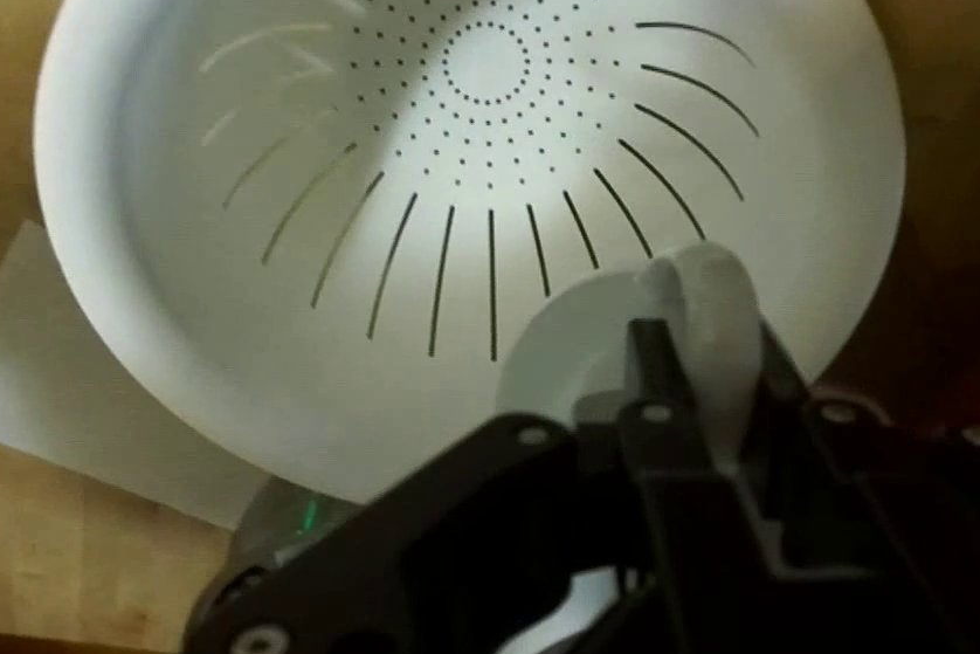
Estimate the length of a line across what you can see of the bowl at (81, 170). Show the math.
Actual size ~ 26.1 cm
Opposite edges: (36, 184), (903, 184)
Size in the image = 903 - 36 = 867 px
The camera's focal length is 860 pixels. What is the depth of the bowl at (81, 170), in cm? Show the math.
Distance = focal length * actual size / size in the image = 860 * 26.1 / 867 = 25.9 cm
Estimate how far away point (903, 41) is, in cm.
40.5
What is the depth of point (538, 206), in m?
0.427
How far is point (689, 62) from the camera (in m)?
0.370
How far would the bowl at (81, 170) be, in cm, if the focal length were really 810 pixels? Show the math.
Distance = focal length * actual size / size in the image = 810 * 26.1 / 867 = 24.4 cm
